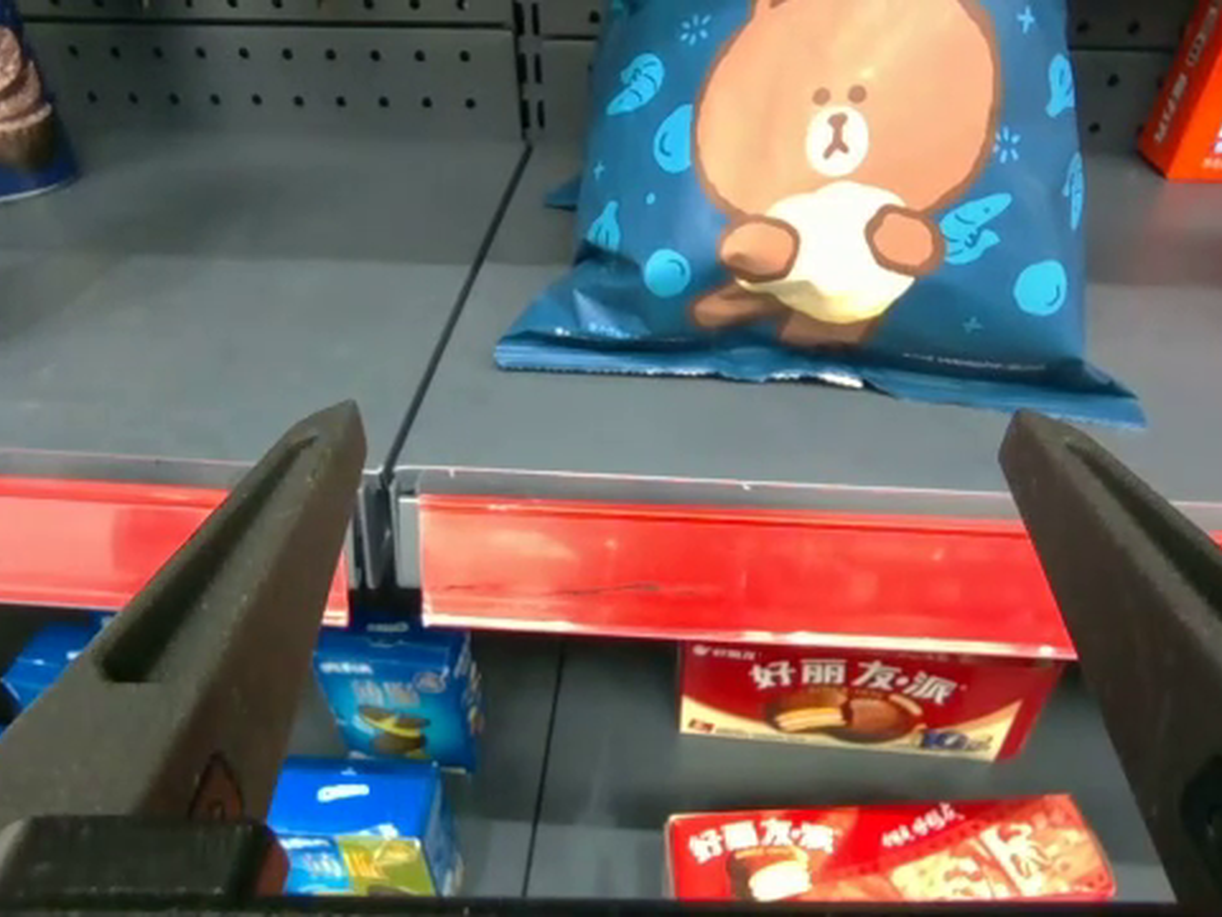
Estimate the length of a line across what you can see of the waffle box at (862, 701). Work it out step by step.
True span ≈ 25.4 cm
Endpoints: (682, 691), (1041, 712)
Span in the image = √((1041 − 682)² + (712 − 691)²) = 360 px
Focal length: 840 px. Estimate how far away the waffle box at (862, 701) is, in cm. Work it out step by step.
Depth = focal length × true span ÷ span in the image = 840 × 25.4 ÷ 360 = 59.3 cm
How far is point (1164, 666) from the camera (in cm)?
8.6
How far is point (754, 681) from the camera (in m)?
0.595
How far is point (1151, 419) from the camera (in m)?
0.274
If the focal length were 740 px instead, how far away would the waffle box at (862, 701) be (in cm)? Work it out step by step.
Depth = focal length × true span ÷ span in the image = 740 × 25.4 ÷ 360 = 52.2 cm
